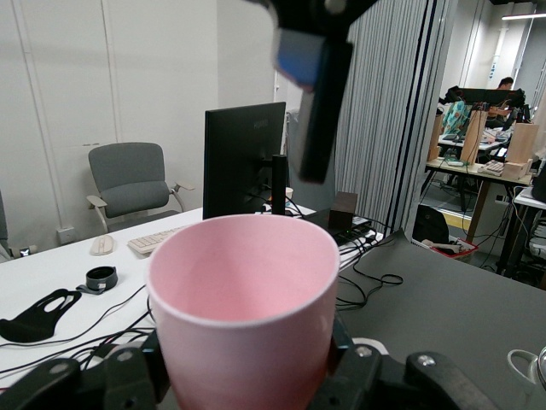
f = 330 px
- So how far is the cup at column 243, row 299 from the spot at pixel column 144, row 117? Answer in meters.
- 2.33m.
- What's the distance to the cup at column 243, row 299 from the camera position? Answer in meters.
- 0.15m.
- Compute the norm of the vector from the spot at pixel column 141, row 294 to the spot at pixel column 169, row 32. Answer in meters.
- 1.97m.
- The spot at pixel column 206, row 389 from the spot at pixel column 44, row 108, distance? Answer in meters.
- 2.19m.
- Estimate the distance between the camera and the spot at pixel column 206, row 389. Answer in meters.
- 0.10m.
